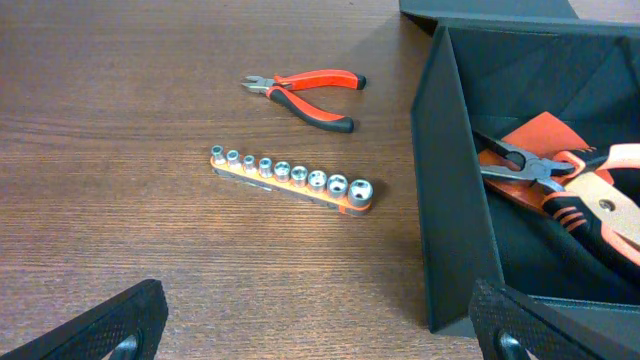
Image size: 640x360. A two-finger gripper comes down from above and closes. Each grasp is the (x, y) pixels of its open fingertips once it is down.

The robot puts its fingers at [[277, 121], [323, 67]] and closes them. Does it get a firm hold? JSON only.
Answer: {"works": false, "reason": "slips"}

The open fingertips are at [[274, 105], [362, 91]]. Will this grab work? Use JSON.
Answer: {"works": false, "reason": "slips"}

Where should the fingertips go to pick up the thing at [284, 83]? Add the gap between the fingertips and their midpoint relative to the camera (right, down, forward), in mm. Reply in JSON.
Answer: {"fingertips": [[281, 128], [337, 108]], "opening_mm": 53, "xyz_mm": [-9, -53, 276]}

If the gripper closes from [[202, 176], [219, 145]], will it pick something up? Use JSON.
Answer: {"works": false, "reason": "slips"}

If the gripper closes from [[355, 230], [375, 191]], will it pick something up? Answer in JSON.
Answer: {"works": false, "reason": "off_balance"}

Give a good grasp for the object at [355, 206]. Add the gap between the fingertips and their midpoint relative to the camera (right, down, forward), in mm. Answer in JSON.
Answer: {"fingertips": [[278, 205], [297, 164]], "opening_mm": 38, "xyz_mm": [-24, 2, 237]}

